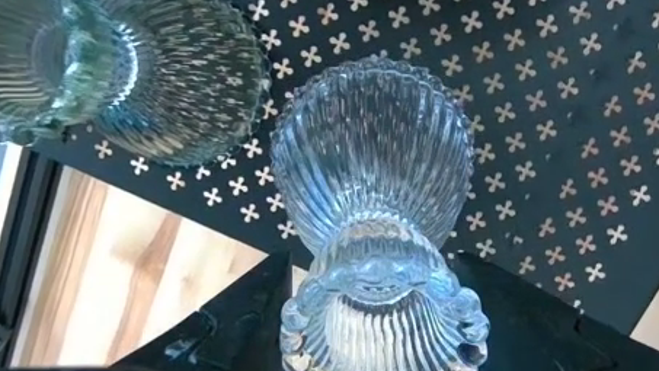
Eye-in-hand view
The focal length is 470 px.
What's the depth of the spot at [589, 261] in this frame? Answer: about 16.2 cm
Distance of the spot at [200, 21] from the lens? Answer: about 15.0 cm
Is it the case that the spot at [339, 25] lies farther from the camera than the spot at [35, 290]? Answer: no
what is distance between the spot at [200, 21] and the spot at [134, 358] Answer: about 11.6 cm
What's the camera depth reading for the spot at [134, 358]? Answer: about 6.2 cm
Find the distance between the spot at [410, 10] and the spot at [575, 232]. Answer: about 9.3 cm
